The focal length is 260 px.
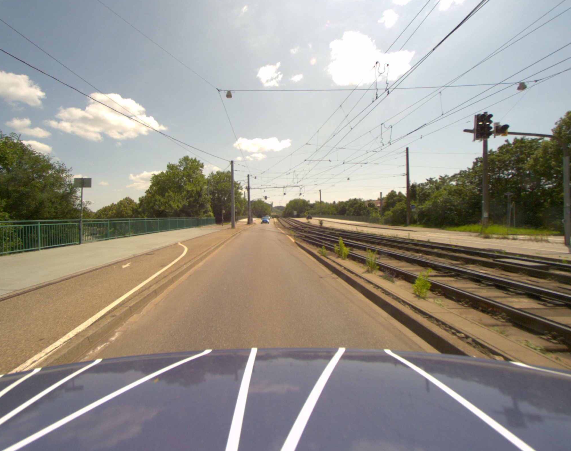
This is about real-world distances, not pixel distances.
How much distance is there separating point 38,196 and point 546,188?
200 ft

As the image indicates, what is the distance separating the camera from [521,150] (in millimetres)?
32072

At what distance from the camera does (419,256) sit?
1110cm

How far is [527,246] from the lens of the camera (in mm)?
14628

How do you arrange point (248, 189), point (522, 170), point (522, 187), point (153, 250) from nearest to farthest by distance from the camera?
point (153, 250) < point (522, 170) < point (522, 187) < point (248, 189)

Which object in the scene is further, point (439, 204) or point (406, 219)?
point (406, 219)

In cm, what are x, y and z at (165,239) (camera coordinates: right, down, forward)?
(-851, 100, 1727)

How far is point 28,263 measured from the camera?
26.6 feet

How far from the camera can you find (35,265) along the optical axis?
26.1ft

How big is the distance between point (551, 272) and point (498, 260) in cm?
161

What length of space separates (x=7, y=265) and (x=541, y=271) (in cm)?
1604

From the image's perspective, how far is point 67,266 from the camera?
7.96 m

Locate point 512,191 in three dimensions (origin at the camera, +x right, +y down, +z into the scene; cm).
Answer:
(2408, -370, 3125)

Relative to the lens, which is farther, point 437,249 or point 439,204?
point 439,204

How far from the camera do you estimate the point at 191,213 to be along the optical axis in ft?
112

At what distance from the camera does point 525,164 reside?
30.3 meters

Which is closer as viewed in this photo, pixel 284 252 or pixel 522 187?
pixel 284 252

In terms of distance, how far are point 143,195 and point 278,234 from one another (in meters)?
59.8

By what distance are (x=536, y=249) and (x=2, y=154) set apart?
73.6ft

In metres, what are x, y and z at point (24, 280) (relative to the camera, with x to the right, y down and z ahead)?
(-6.92, 1.46, 6.07)

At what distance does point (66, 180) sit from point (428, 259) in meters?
45.4

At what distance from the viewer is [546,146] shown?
95.4 ft

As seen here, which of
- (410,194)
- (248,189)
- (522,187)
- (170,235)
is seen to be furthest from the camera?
(248,189)
